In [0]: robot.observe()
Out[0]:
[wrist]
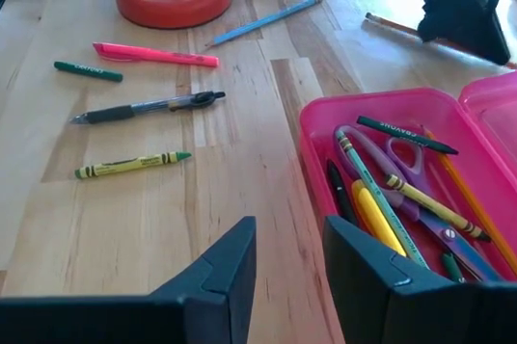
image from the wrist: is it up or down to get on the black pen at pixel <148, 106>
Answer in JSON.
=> {"value": "up"}
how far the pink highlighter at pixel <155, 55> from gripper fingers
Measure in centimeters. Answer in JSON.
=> {"value_cm": 29.3}
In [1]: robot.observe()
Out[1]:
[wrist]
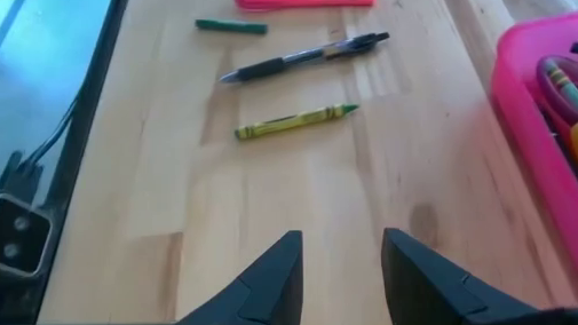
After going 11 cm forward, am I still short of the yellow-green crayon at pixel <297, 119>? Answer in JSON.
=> {"value": true}
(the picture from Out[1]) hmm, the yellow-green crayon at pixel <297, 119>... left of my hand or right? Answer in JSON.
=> {"value": "left"}
